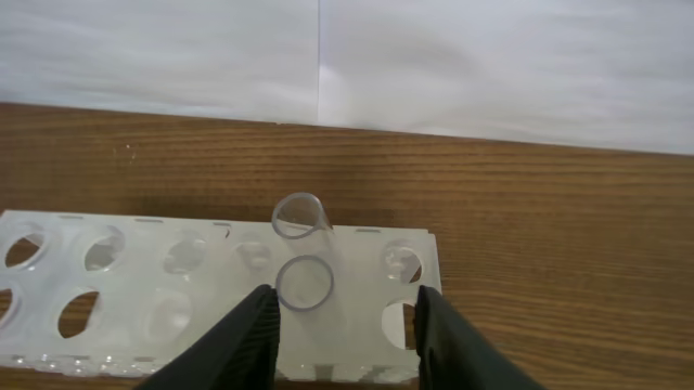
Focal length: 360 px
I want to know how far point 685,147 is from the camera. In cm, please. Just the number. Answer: 30.0
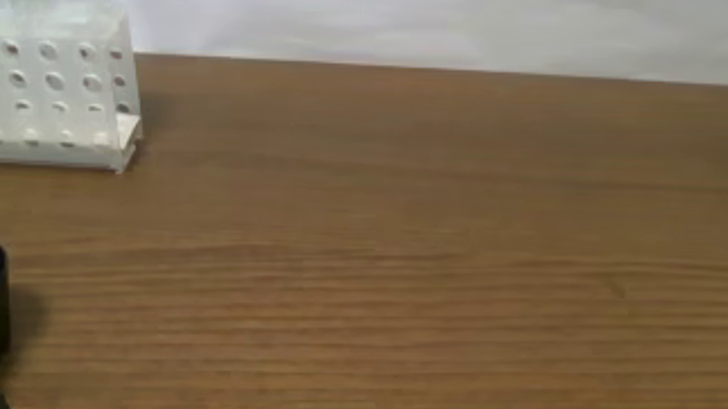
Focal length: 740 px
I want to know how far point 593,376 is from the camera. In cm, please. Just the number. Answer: 33.9
